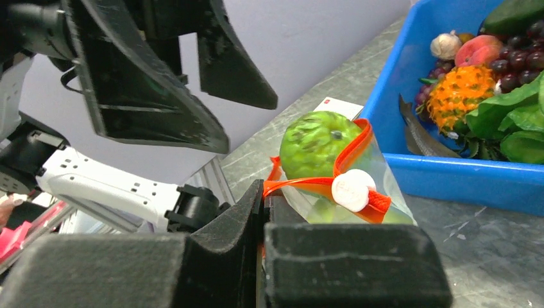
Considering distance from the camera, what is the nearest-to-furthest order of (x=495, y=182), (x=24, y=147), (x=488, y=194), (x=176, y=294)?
(x=176, y=294)
(x=495, y=182)
(x=488, y=194)
(x=24, y=147)

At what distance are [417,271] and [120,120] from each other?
0.620 ft

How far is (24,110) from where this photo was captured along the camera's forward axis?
548 millimetres

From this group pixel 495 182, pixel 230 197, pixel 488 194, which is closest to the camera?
pixel 495 182

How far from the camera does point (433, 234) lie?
36.8cm

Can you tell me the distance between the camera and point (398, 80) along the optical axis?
1.465 feet

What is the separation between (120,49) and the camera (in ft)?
0.469

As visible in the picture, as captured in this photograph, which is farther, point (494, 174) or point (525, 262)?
point (525, 262)

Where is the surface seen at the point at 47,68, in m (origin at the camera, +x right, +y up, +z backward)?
(-0.441, 0.162, -0.529)

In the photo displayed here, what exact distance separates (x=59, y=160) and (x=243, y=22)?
17.94 inches

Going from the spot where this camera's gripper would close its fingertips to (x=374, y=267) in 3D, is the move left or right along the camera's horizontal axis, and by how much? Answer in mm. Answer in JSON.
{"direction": "right", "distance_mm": 17}

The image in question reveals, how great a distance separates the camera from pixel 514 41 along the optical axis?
37.2cm

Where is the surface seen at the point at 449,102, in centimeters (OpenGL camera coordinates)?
(23.5, 6.8, -37.7)

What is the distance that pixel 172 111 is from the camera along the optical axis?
0.165 m

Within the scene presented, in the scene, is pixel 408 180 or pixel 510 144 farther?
pixel 408 180

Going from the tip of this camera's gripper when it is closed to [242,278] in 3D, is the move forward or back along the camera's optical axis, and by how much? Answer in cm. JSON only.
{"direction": "back", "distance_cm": 9.1}

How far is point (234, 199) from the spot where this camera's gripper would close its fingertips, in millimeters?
494

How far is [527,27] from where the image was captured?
1.171 ft

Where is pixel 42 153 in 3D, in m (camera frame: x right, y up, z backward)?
(-0.346, -0.001, -0.405)

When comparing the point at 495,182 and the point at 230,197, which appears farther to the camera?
the point at 230,197

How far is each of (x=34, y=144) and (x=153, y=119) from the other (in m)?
0.362

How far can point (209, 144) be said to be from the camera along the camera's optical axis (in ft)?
0.556

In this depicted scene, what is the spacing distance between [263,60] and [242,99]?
1.609 feet

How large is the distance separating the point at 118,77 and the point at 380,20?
791 mm

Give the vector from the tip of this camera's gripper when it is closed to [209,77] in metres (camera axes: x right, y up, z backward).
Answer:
(-0.054, 0.085, -0.095)

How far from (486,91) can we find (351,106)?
0.803ft

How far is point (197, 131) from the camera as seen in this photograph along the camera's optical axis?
0.550 ft
